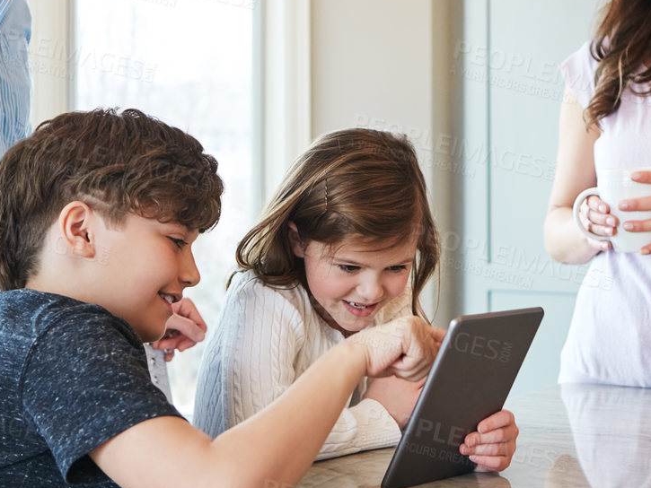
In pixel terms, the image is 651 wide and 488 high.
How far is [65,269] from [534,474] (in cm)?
47

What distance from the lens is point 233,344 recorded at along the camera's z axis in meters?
1.49

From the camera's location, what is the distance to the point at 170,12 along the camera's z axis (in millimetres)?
3202

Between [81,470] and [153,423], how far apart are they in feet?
0.28

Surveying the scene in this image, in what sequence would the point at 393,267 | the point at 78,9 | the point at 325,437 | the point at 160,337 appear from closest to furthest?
1. the point at 325,437
2. the point at 160,337
3. the point at 393,267
4. the point at 78,9

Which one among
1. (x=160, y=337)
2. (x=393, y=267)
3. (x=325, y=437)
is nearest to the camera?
(x=325, y=437)

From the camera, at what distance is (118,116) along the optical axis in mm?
1315

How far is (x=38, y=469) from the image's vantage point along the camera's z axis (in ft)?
3.82

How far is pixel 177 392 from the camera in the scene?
10.9 ft

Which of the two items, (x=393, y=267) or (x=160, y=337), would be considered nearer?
(x=160, y=337)

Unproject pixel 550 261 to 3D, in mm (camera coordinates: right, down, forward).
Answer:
(552, 44, 3145)

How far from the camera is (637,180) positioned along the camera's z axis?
1481 millimetres

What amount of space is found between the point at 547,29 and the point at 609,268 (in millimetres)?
1502

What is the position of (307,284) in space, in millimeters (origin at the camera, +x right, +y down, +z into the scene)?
(-21, 49, 1587)

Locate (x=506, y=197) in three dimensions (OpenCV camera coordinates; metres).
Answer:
(0.45, -0.11, 3.21)

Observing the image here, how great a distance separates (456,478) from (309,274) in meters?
0.43

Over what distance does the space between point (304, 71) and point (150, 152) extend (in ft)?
6.84

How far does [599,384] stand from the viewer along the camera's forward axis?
1.72m

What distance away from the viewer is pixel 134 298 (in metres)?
1.23

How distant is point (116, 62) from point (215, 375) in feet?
5.82

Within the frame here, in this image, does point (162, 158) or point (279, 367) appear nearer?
point (162, 158)

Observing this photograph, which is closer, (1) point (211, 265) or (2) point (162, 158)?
(2) point (162, 158)

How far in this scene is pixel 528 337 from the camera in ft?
4.04
